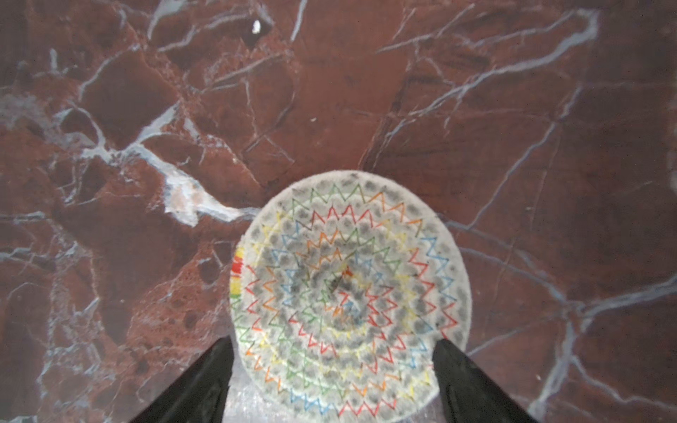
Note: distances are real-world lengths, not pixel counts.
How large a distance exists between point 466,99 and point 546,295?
3.33 inches

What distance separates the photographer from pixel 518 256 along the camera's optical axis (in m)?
0.10

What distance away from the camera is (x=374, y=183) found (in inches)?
3.86

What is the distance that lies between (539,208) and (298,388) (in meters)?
0.13

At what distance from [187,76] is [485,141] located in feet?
0.44

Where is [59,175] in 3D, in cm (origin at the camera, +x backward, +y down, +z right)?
(-12.0, -1.8, -13.6)

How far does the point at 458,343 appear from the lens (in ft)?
0.32

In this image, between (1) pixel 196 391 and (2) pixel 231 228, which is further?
(2) pixel 231 228

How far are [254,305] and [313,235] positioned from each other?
4.0 cm

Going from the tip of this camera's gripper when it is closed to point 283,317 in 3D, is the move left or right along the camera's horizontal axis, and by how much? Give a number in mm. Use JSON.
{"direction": "left", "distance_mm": 19}

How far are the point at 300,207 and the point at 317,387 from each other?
0.08 metres

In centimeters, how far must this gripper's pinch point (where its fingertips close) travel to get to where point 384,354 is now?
2.7

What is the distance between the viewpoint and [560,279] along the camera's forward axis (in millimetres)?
100

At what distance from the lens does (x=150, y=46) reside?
0.11 m

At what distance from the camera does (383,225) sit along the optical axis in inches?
3.91

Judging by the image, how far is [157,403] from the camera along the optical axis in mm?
64

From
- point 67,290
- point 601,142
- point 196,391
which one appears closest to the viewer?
point 196,391

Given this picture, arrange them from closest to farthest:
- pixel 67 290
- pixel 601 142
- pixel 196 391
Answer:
1. pixel 196 391
2. pixel 601 142
3. pixel 67 290

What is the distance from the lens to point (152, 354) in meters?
0.12

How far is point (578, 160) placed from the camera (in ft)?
0.32

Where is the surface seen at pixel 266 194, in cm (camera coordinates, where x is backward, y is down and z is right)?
(-11.1, -0.8, -2.9)

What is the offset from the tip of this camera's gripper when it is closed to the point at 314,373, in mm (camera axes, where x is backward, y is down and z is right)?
(-13, 17, -5)

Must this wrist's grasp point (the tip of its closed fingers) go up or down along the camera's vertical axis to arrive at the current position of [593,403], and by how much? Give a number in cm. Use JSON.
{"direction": "down", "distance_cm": 2.6}

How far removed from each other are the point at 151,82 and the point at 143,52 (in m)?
0.01

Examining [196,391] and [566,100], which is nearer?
[196,391]

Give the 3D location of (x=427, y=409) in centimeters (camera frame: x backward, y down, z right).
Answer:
(-11.0, 8.5, 4.5)
